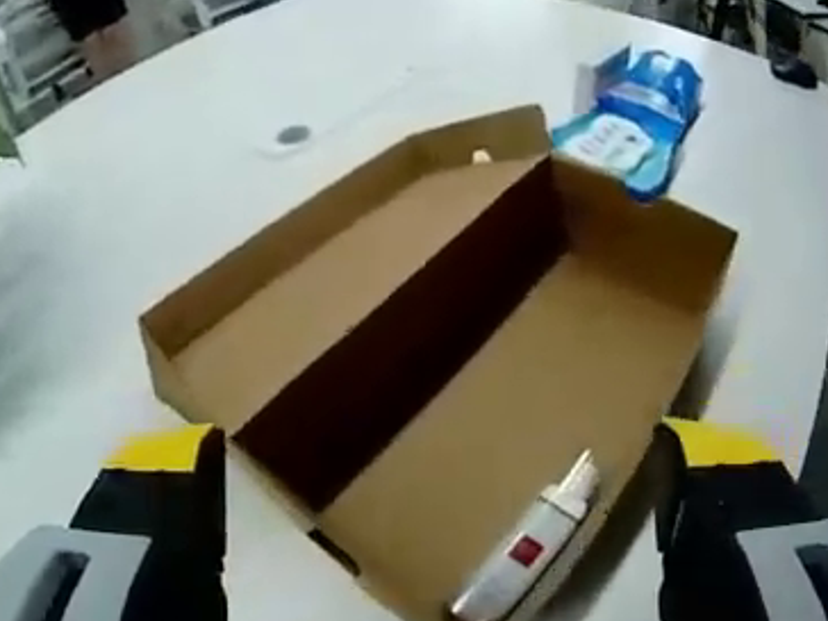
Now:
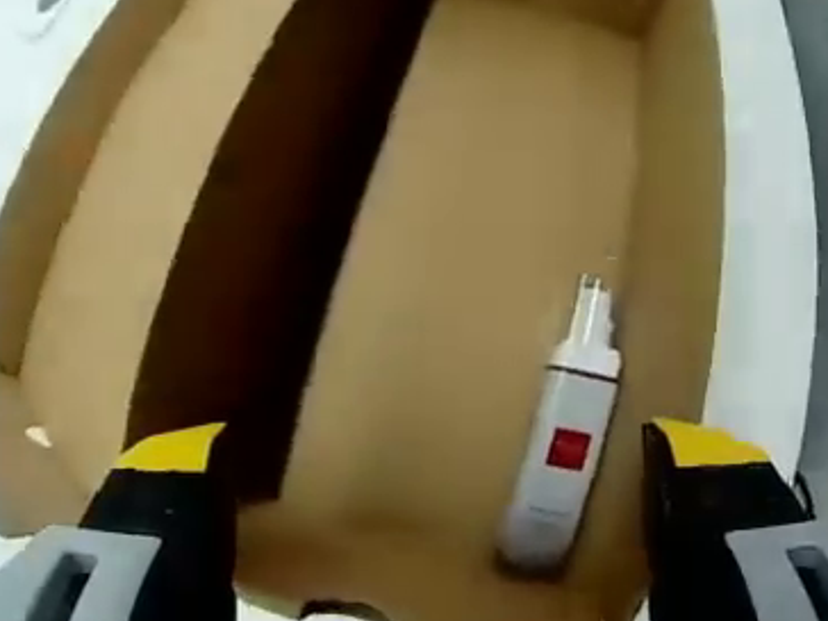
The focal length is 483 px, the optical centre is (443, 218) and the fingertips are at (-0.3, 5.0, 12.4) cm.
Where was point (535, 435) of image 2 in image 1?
[509, 535]
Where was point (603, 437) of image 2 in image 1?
[555, 553]
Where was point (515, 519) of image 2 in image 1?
[471, 586]
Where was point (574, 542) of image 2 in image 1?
[508, 613]
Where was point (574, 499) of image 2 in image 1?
[518, 585]
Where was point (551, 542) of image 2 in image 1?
[490, 608]
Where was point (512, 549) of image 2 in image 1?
[459, 605]
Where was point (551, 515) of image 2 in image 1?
[498, 590]
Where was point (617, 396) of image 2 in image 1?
[574, 532]
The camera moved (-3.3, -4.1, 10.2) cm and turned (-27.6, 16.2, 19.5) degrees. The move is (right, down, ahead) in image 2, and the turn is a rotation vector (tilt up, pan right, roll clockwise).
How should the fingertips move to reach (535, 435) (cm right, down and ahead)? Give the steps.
Same point in image 1: (509, 535)
Lens distortion: too large to triangulate
Estimated depth ≈ 16.5 cm
Right of the camera ≈ 3.4 cm
Down from the camera ≈ 8.1 cm
Offset = (right, down, depth) - fingertips = (3.4, 8.1, 16.5) - (-0.3, 5.0, 12.4) = (3.7, 3.1, 4.1) cm
Is that point where the fingertips would close? no
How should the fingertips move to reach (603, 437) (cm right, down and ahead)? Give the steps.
Same point in image 1: (555, 553)
Lens distortion: too large to triangulate
Estimated depth ≈ 16.3 cm
Right of the camera ≈ 6.1 cm
Down from the camera ≈ 8.3 cm
Offset = (right, down, depth) - fingertips = (6.1, 8.3, 16.3) - (-0.3, 5.0, 12.4) = (6.4, 3.3, 3.9) cm
Is that point where the fingertips would close? no
